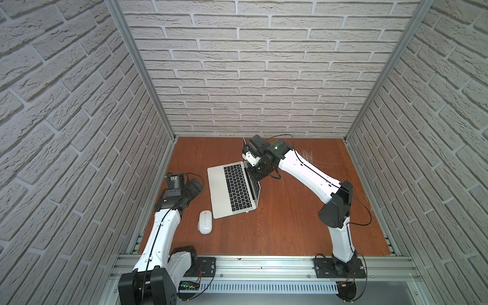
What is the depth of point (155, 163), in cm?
107.6
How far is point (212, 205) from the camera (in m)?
0.922
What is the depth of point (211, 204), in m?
0.918
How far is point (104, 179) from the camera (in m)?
0.686
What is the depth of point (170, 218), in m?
0.524
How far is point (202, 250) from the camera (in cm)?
80.2
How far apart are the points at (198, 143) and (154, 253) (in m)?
0.829
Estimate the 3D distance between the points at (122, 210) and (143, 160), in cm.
25.6
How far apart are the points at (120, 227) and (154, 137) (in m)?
0.491
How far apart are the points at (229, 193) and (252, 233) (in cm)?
23.3
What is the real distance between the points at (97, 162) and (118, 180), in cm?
13.8
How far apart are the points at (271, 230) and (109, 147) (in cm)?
76.1
